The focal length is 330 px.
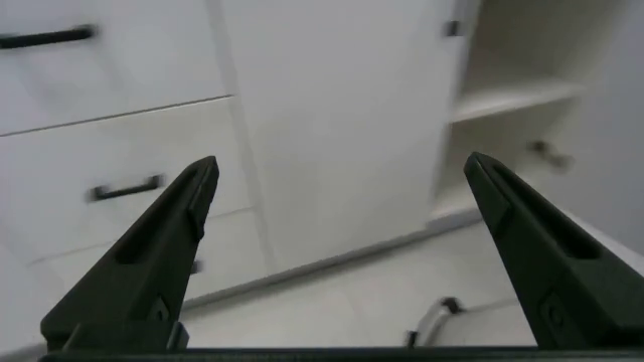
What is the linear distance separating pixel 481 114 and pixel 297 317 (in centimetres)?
61.2

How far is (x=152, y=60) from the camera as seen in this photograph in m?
0.42

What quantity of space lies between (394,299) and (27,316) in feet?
2.45

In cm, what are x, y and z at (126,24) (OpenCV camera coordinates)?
(-23.5, -19.6, 39.0)

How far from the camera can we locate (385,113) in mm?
584

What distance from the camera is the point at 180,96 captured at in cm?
45.7

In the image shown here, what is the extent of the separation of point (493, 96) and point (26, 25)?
2.623 feet

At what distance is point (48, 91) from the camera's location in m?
0.41

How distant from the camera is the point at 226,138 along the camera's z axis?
1.693 feet

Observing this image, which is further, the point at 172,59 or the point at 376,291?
the point at 376,291

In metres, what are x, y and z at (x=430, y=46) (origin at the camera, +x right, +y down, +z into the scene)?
(0.179, -0.230, 0.535)

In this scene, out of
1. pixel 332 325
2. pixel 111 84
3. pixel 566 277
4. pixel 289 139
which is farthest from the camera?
pixel 332 325

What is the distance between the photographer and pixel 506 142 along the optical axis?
0.96 meters

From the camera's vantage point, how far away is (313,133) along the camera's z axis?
56.0cm

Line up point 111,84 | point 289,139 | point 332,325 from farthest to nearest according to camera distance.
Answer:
point 332,325 → point 289,139 → point 111,84

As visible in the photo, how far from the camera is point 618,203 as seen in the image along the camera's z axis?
739 millimetres

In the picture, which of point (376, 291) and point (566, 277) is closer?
point (566, 277)

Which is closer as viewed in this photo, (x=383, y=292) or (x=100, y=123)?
(x=100, y=123)

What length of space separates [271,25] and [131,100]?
8.43 inches

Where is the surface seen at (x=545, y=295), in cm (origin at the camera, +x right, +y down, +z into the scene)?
(5.9, 2.8, 8.5)

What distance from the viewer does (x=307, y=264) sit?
83.7cm

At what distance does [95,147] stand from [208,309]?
49.2 centimetres

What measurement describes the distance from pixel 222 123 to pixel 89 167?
0.663 feet
